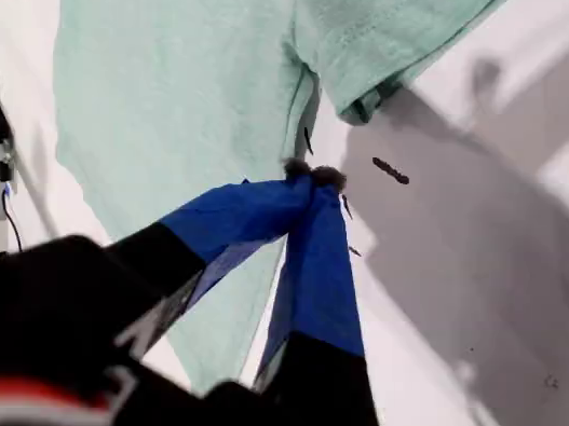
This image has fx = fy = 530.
Give me the depth of the flat sleeve near <407, 24>. Report lengths in cm. No need to be exact.
17 cm
Estimate the distance from the camera to the spot at pixel <536, 125>. Report lengths in cm. No need to be exact.
14 cm
How far does the camera sit from the spot at pixel <485, 355>? Report lengths in cm. No need to be exact.
17 cm
